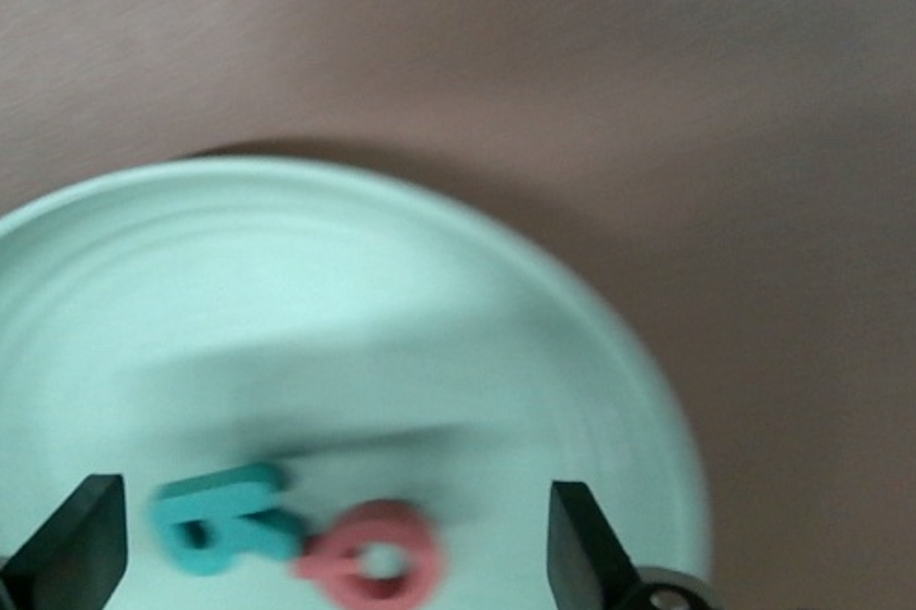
Which vertical edge of the picture, left or right, is furthest from the teal letter at pixel (225, 521)?

right

Someone meant to say 'the left one' of the teal letter at pixel (225, 521) and the red letter at pixel (375, 553), as the camera sees them, but said 'the right one' by mistake. Which did they intend, the teal letter at pixel (225, 521) or the red letter at pixel (375, 553)?

the teal letter

